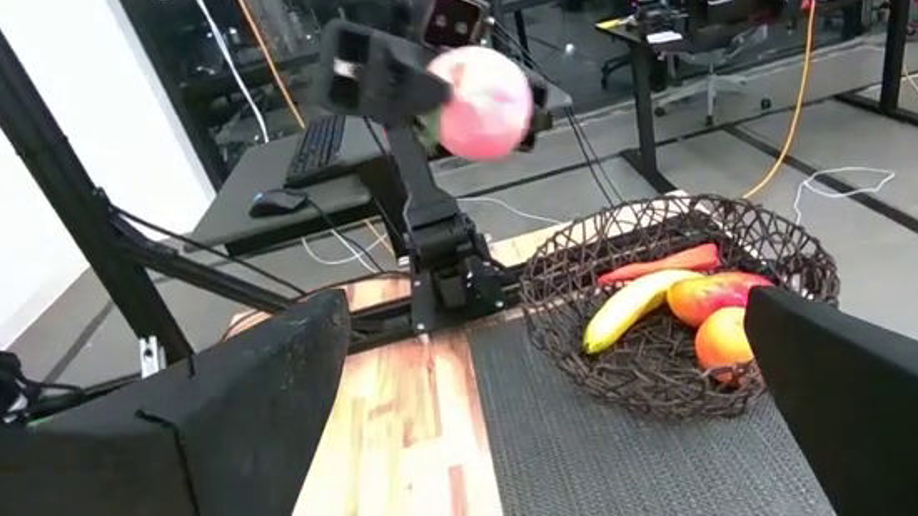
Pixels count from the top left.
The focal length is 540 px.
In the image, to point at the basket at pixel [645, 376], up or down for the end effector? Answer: Down.
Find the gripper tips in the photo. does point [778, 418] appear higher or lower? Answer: Lower.
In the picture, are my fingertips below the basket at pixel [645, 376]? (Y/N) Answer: N.
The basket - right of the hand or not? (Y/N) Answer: Y.
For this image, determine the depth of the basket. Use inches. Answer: 18 in.
